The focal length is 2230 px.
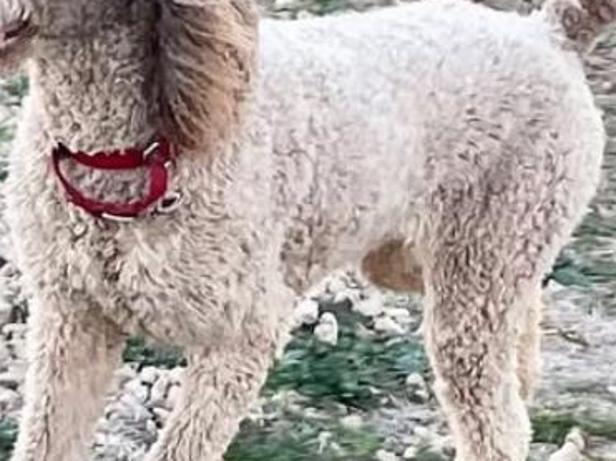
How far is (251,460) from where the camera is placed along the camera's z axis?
4.59 meters

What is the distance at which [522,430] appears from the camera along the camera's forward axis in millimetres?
4321

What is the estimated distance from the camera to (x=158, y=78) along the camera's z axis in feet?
12.0

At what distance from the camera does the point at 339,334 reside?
514 centimetres

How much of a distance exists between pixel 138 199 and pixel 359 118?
0.48 metres

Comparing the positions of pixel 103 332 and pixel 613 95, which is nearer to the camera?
pixel 103 332

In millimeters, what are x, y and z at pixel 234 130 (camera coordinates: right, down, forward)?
(-121, -166, 3681)

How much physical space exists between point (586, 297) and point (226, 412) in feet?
6.02

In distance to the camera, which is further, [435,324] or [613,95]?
[613,95]

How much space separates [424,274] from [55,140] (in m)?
0.89

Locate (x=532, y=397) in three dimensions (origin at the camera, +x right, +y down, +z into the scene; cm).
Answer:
(48, 36, 482)

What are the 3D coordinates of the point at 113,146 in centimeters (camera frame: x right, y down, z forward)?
(-33, -14, 372)

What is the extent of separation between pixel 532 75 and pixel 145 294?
3.02ft

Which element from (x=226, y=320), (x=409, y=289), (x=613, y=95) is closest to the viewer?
(x=226, y=320)

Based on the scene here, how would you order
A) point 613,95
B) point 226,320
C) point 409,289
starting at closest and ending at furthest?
1. point 226,320
2. point 409,289
3. point 613,95

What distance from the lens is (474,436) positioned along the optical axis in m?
4.28

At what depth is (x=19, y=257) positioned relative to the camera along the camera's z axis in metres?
3.93

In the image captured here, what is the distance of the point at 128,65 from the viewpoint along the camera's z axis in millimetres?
3679

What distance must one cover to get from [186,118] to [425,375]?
1.56 m

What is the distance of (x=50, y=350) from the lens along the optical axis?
394cm

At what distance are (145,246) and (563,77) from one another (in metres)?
0.98

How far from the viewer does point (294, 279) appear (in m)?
4.00

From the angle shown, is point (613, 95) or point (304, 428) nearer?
point (304, 428)
